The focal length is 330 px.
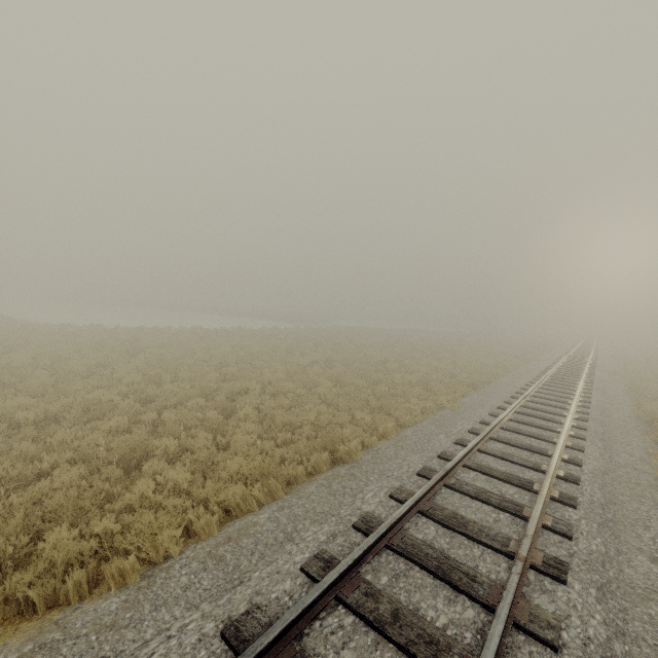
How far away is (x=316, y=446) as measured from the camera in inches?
314

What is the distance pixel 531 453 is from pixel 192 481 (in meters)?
7.73

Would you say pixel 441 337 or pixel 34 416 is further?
pixel 441 337

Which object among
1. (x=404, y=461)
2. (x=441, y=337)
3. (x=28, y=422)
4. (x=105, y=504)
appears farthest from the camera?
(x=441, y=337)

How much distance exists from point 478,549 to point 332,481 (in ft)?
8.66

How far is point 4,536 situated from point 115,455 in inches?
84.1

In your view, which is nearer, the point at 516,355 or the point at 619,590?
the point at 619,590

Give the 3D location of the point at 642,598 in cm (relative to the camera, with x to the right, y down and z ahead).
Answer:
(396, 342, 416)

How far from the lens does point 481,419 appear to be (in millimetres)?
9953

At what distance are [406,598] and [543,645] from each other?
4.44 ft

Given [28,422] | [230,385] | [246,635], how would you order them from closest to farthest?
[246,635] → [28,422] → [230,385]

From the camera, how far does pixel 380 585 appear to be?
3.87 meters

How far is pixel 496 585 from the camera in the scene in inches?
154

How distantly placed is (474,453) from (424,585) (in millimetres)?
4396

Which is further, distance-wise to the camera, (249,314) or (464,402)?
(249,314)

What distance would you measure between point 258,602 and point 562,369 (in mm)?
24248

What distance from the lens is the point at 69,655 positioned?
302 centimetres

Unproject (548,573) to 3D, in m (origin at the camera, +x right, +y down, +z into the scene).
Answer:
(2.80, 3.11, 4.19)

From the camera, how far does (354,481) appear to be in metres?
6.34

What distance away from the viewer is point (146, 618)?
3.42 meters

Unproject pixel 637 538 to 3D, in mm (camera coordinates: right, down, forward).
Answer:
(5022, 3401, 5348)

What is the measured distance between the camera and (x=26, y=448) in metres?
6.52

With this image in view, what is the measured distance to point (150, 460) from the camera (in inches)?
275
